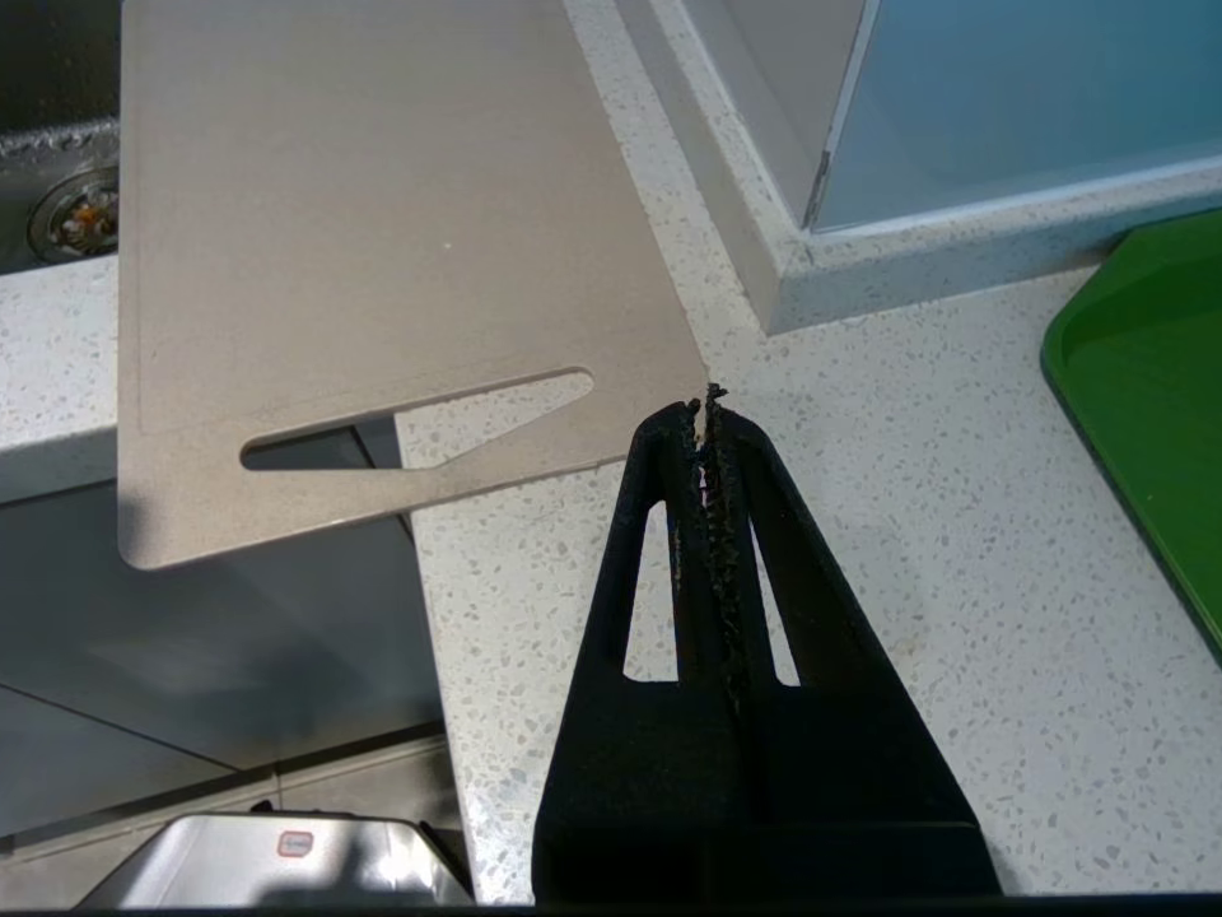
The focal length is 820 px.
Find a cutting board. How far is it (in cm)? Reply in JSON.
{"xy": [388, 246], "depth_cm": 39.7}
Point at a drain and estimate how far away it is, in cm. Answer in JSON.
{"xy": [77, 214], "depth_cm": 72.3}
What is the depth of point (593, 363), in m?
0.367
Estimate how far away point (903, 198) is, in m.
0.342
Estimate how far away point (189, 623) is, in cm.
58.6
